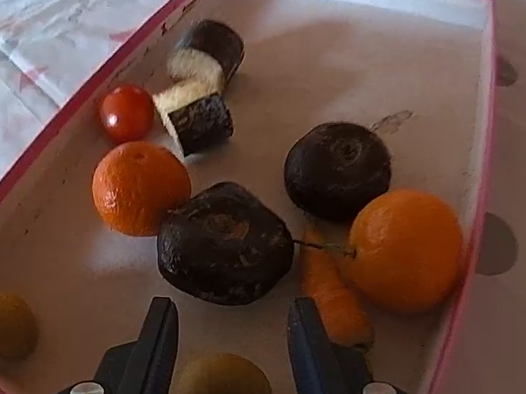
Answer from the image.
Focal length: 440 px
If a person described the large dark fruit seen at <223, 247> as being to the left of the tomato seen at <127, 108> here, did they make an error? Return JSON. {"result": "yes"}
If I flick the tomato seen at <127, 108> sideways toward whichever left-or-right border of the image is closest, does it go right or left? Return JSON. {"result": "left"}
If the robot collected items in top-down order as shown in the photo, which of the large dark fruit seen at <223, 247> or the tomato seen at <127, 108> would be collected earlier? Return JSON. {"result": "the tomato"}
